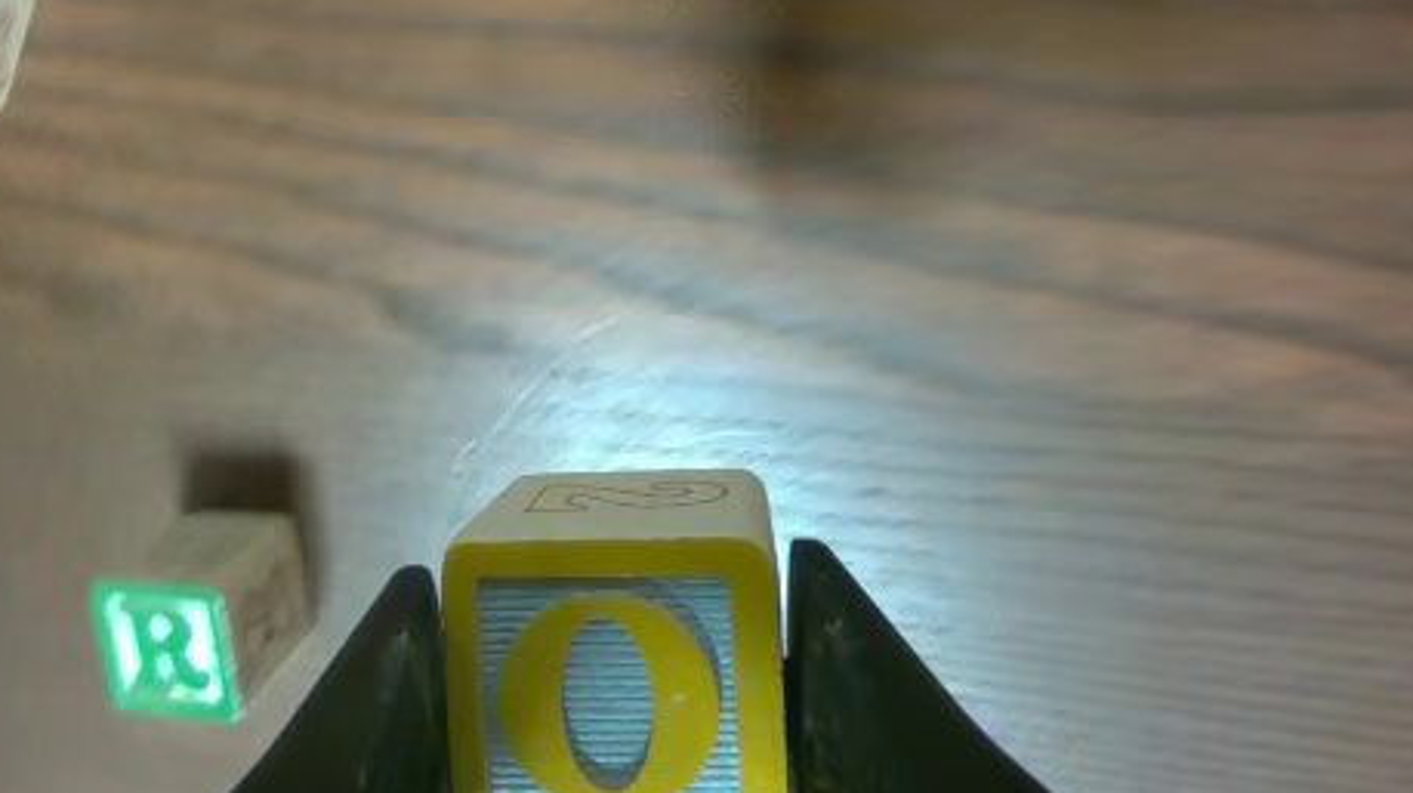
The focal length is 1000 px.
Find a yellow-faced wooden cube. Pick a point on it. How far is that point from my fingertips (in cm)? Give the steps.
Where the fingertips would meet: at (583, 640), depth ≈ 9.5 cm
Yellow-faced wooden cube: at (612, 584), depth ≈ 8.3 cm
Ahead = object depth - fingertip depth = 8.3 - 9.5 = -1.2 cm
Right of the fingertips ≈ 0.2 cm
Down from the fingertips ≈ -0.9 cm
Distance = √(ahead² + right² + down²) = √((-1.2)² + 0.2² + (-0.9)²) = 1.5 cm
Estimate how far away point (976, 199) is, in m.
0.17
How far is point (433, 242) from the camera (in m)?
0.20
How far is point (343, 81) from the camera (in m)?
0.19
